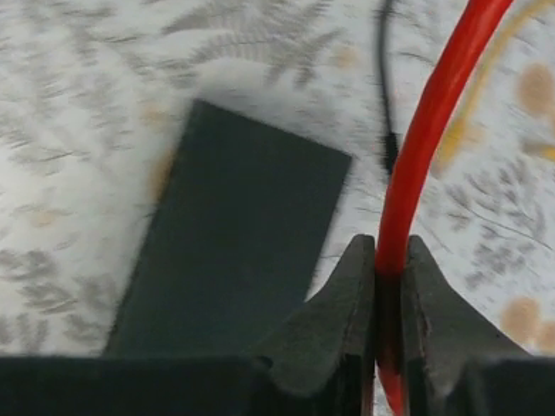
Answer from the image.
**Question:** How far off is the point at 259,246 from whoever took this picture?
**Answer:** 36.0 cm

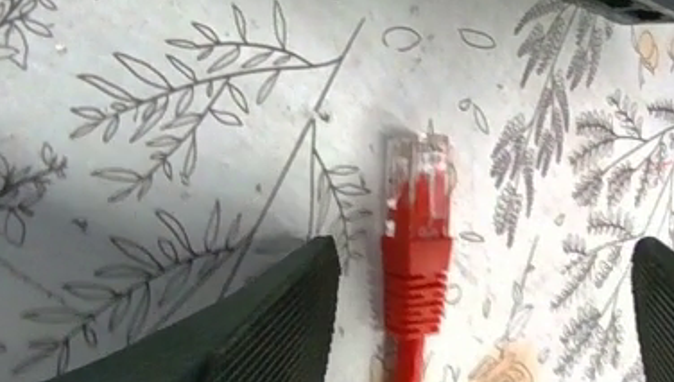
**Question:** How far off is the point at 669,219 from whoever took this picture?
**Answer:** 24.8 cm

